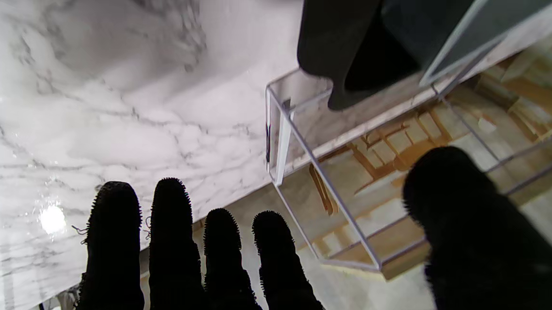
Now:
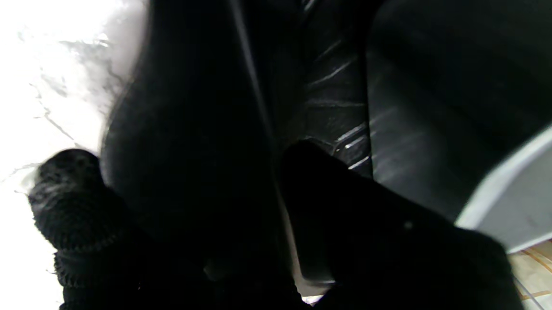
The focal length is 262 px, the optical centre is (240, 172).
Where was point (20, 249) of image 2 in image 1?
[78, 103]
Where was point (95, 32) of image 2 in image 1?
out of view
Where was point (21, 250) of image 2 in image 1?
[79, 104]
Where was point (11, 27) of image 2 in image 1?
out of view
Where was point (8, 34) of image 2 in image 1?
out of view
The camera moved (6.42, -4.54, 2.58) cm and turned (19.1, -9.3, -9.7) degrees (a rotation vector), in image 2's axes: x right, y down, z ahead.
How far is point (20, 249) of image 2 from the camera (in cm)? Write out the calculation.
Match in image 1: (78, 103)
Lens distortion: small
With the camera's turn undone = (78, 103) rotated by (-19.1, 9.3, 9.7) degrees = (142, 174)
Parallax in x = 142 - 20 = 122 px
Pixels from centre = 142 - 240 = -98 px
Depth = (focal length * move right - pixels from centre * move ahead) / parallax = (262 * 6.42 - (-98) * 2.58) / 122 = (1682.04 - (-252.84)) / 122 = 1934.88 / 122 = 15.9 cm
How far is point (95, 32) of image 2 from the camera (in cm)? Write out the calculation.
Match in image 1: out of view, so can't triangulate
Depth ~ 8.1 cm
